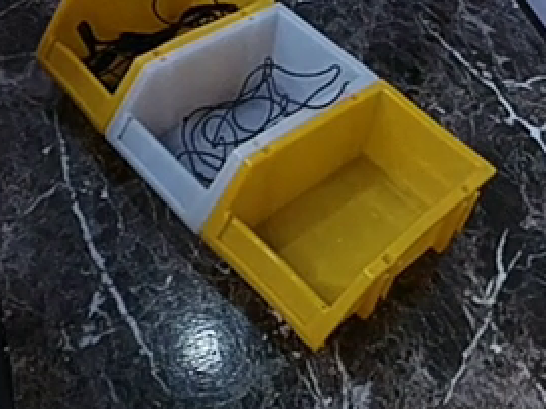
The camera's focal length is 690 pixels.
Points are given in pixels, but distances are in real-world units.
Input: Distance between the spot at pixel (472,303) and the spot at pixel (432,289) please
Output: Estimated: 3.3 cm.
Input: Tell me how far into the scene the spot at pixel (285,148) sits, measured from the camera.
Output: Approximately 47.8 cm.
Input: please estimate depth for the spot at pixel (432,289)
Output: That's 51.0 cm.
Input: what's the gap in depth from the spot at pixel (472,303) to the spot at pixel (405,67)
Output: Close to 16.2 cm.
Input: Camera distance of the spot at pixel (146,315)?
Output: Approximately 47.8 cm.
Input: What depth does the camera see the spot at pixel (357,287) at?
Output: Roughly 42.5 cm.
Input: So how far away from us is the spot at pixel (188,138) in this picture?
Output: Around 57.4 cm.
